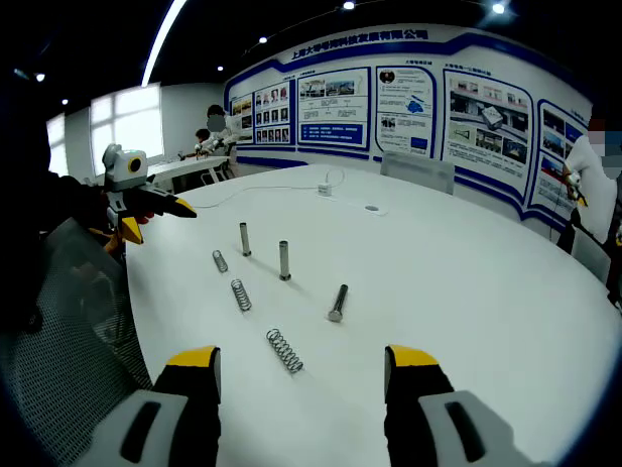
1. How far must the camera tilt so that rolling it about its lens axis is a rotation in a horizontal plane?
64°
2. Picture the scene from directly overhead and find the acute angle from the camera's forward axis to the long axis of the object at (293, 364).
35°
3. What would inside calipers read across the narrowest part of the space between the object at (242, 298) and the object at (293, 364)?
0.045 m
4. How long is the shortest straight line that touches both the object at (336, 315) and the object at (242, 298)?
0.094 m
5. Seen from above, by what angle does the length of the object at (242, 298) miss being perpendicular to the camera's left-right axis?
34°
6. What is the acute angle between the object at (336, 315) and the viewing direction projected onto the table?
13°
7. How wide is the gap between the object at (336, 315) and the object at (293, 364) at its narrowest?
0.060 m
